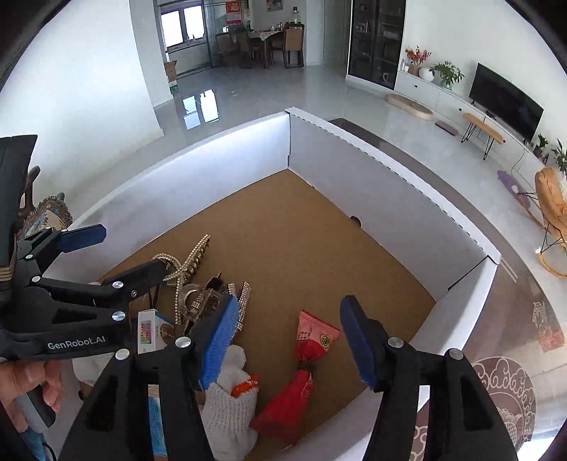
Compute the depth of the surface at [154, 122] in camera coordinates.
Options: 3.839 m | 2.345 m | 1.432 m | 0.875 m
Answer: 1.432 m
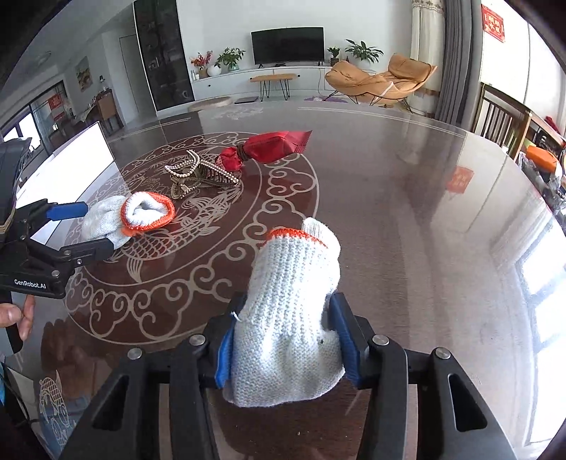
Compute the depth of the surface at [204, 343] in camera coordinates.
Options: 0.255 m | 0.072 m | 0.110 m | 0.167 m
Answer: 0.072 m
